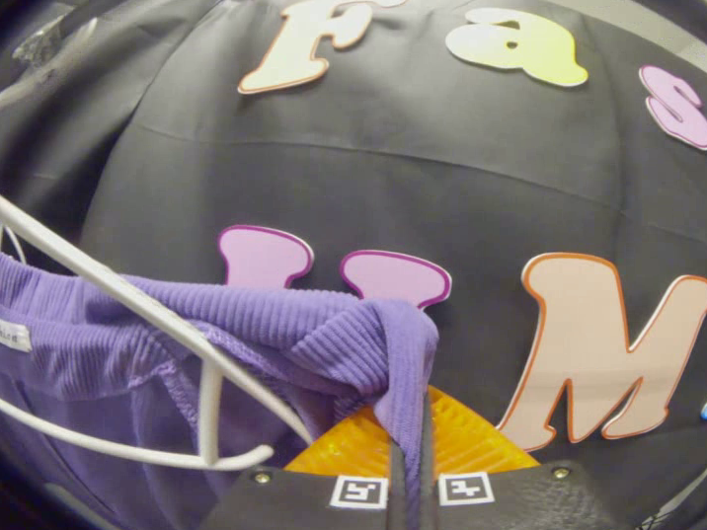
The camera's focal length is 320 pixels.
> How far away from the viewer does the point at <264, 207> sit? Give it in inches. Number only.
16.4
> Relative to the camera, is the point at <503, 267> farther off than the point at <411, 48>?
No
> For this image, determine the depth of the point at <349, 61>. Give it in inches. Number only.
16.9
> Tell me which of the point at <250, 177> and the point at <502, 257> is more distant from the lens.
point at <250, 177>
